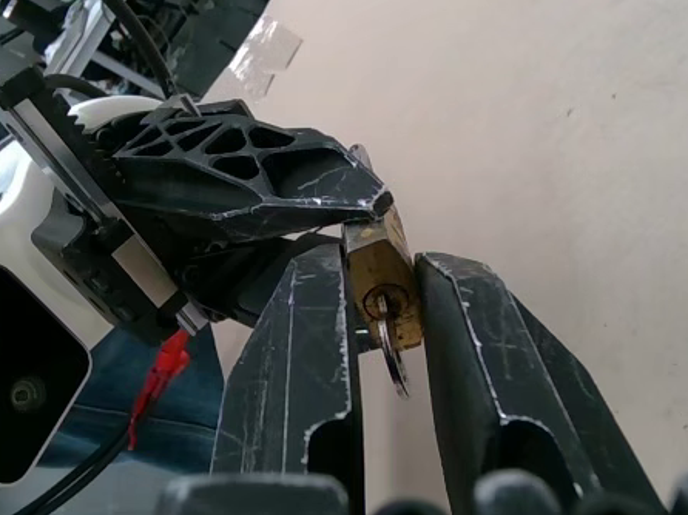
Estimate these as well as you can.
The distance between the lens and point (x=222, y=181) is four inches.
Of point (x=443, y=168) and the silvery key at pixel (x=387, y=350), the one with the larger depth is point (x=443, y=168).
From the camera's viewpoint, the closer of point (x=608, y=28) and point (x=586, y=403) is point (x=586, y=403).
